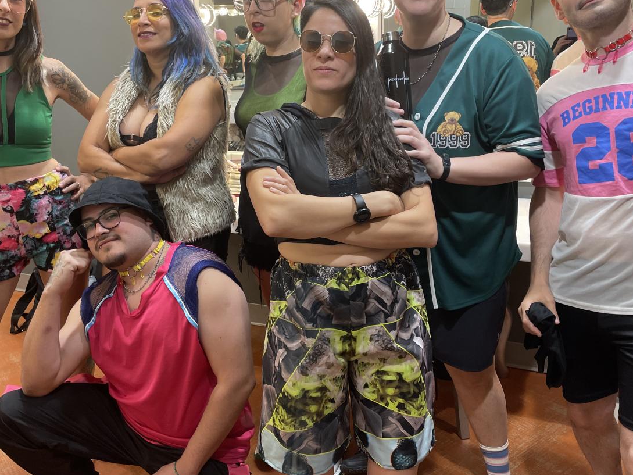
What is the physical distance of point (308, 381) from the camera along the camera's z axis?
140 cm

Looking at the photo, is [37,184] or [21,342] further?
[21,342]

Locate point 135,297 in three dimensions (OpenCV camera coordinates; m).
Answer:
(-0.53, 0.17, 1.66)

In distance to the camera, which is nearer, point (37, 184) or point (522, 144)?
point (522, 144)

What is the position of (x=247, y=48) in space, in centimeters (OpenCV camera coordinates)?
(-29, -80, 239)

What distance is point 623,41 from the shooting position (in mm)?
1416

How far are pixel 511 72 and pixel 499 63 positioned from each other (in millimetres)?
42

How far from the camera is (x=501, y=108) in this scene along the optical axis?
153cm

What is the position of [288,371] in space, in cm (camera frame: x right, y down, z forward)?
(-7, 33, 142)

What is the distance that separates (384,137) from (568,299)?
0.68 meters

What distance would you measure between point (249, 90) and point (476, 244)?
3.42ft

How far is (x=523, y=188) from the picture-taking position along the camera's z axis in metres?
2.92

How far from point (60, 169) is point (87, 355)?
716 mm

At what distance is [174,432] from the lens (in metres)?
1.70

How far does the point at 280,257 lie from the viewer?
1.56 m

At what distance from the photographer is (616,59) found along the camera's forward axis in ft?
4.67

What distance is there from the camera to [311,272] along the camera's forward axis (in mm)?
1399

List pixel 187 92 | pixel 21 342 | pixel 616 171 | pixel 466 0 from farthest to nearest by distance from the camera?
pixel 21 342 > pixel 466 0 > pixel 187 92 > pixel 616 171

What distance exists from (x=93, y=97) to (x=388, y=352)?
166 cm

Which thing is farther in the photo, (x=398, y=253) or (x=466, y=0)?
(x=466, y=0)

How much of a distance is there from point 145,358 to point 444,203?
3.17 ft

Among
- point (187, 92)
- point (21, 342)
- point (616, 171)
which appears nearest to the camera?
point (616, 171)

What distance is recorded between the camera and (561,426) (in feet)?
8.08
